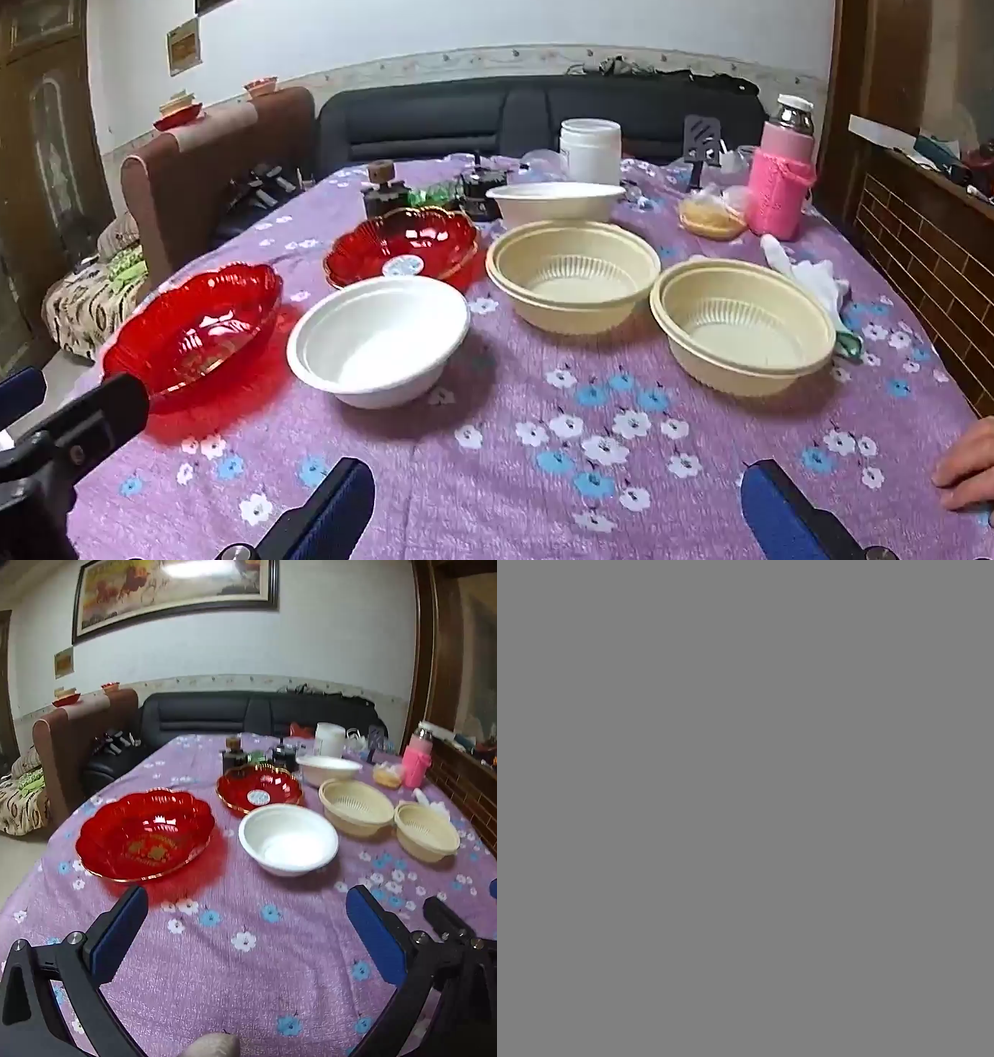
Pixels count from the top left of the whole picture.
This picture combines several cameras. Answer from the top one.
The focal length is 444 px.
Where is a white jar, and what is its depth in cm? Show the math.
Pixel: (589, 147)
Edges: (560, 151), (622, 153)
Size in pixels = √((622 − 560)² + (153 − 151)²) = 62 px
Real size ≈ 8.3 cm
Distance = focal length × real size / size in pixels = 444 × 8.3 / 62 = 59.4 cm
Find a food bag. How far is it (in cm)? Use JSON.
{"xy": [713, 215], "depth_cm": 50.8}
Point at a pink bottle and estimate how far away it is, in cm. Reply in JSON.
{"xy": [780, 181], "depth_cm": 46.9}
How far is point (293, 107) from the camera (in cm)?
149.2
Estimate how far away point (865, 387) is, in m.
0.30
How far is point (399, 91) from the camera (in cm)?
149.8
